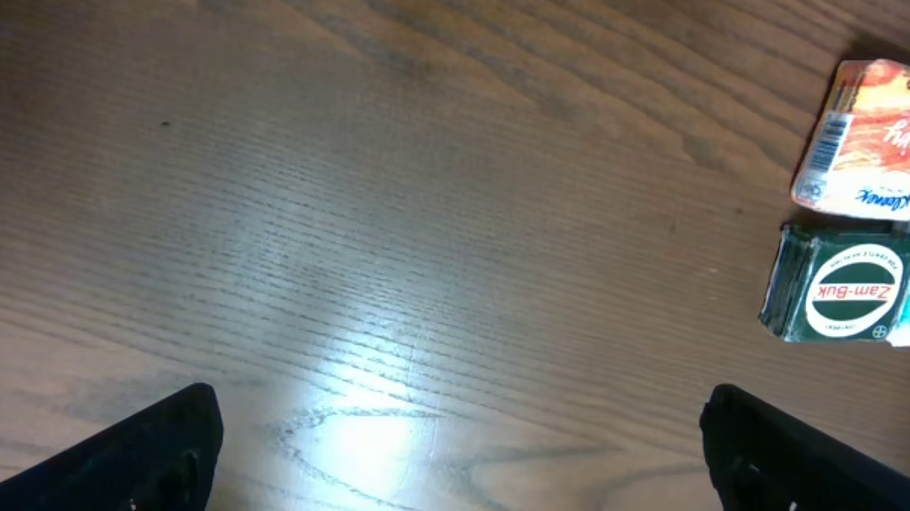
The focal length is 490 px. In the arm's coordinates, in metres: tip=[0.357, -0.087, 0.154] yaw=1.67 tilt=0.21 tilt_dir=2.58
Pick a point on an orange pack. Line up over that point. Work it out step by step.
Orange pack: pixel (861, 177)
Where the gripper would land: (414, 214)
Gap right in the image: about 0.220 m
Gap up in the image: about 0.023 m
Image right, in the arm's axes = (cos(yaw), sin(yaw)) = (cos(1.67), sin(1.67)) = (-0.099, 0.995)
Image up, in the arm's axes = (-sin(yaw), cos(yaw)) = (-0.995, -0.099)
Move = gap right * image right + gap up * image up = 0.220 * (-0.099, 0.995) + 0.023 * (-0.995, -0.099) = (-0.045, 0.217) m
Target = tip + move = (0.357, -0.087) + (-0.045, 0.217) = (0.312, 0.130) m
Length of the move = sqrt((-0.045)^2 + 0.217^2) = 0.222 m
Lined up to begin with (within 0.02 m)? 0.222 >= 0.02, so no
